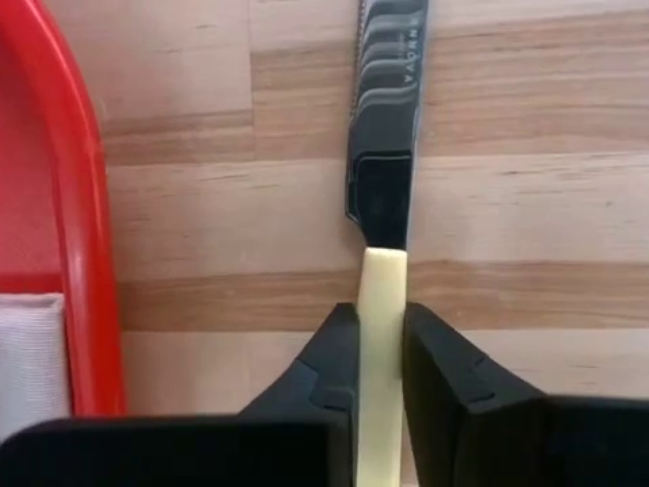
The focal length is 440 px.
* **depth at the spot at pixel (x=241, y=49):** 3.9in.
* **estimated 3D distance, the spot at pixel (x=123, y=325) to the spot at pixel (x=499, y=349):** 3.6in.
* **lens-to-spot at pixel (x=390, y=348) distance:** 3.8in.
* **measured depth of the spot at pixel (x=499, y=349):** 4.2in.
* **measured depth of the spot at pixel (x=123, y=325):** 4.3in.
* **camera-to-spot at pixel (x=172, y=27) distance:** 3.9in.
